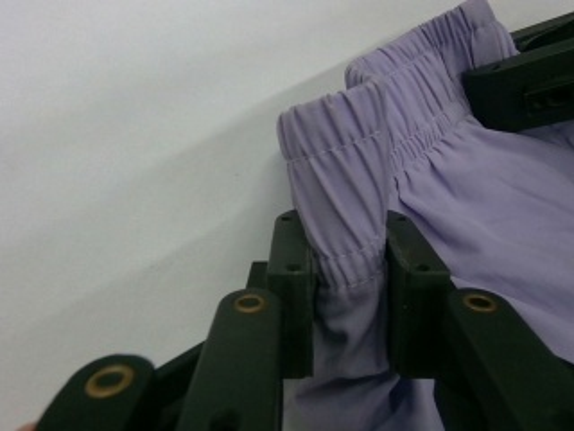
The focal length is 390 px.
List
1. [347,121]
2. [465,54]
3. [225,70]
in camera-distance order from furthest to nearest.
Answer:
[225,70] → [465,54] → [347,121]

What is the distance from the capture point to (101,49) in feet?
0.443

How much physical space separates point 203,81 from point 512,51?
99mm

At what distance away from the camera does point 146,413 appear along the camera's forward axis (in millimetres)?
55

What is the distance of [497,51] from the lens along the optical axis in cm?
11.1

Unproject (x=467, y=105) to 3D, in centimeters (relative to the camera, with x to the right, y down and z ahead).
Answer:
(6.0, -3.6, 12.5)

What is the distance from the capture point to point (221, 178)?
0.402 feet

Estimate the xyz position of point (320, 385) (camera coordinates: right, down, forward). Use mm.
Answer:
(8, 38, 87)

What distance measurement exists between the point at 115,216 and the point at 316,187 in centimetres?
6.2

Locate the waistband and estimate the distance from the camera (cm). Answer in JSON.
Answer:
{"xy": [377, 135], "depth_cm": 8.4}

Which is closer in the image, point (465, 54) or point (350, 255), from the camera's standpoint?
point (350, 255)

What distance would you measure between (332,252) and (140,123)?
7.9cm

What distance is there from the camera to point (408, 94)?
0.385ft

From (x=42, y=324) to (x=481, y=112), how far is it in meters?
0.139

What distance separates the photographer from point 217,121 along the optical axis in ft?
0.431

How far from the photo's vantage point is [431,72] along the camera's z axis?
11.8 centimetres

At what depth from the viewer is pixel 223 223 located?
0.117 meters

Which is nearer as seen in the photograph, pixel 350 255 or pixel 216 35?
pixel 350 255
